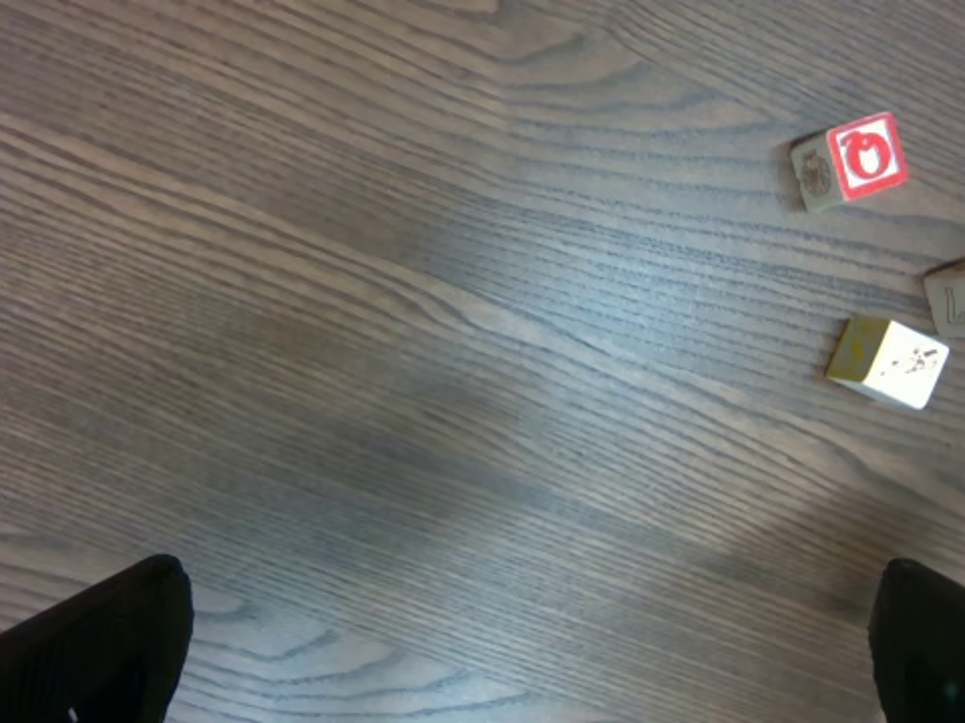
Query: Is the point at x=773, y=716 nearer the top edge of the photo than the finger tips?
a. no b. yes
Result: a
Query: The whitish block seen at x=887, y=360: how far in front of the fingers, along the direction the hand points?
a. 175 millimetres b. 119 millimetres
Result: a
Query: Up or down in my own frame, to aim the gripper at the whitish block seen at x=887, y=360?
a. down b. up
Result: a
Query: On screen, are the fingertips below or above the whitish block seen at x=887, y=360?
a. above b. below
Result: b
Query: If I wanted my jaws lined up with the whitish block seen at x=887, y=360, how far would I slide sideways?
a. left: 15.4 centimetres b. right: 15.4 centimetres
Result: b
